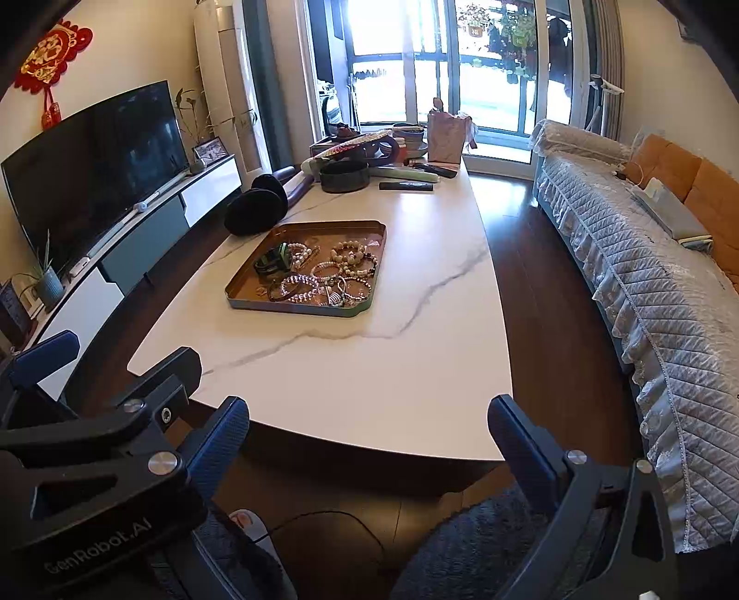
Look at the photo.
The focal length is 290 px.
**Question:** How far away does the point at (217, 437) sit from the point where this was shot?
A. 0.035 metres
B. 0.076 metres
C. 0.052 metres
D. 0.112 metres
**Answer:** B

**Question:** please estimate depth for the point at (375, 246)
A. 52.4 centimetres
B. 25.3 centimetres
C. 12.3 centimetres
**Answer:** A

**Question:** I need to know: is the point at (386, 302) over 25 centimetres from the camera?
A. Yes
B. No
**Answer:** A

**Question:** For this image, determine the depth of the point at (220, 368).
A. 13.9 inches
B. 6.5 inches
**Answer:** A

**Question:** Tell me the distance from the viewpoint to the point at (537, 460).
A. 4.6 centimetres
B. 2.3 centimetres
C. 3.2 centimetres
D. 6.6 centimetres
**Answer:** D

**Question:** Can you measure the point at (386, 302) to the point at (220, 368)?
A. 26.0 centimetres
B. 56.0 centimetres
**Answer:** A

